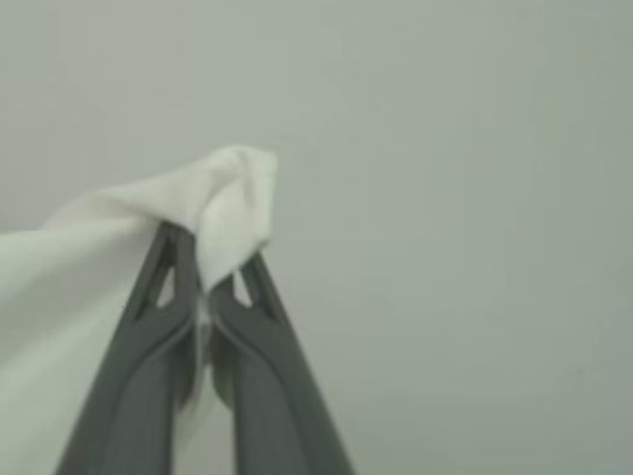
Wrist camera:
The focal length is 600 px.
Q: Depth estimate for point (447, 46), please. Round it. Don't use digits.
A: Thirty-five centimetres
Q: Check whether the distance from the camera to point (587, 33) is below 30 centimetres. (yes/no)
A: No
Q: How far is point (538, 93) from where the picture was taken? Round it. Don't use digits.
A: Thirty-six centimetres
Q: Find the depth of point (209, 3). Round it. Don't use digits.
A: Thirty-four centimetres
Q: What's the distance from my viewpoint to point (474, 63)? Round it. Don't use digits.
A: Thirty-five centimetres
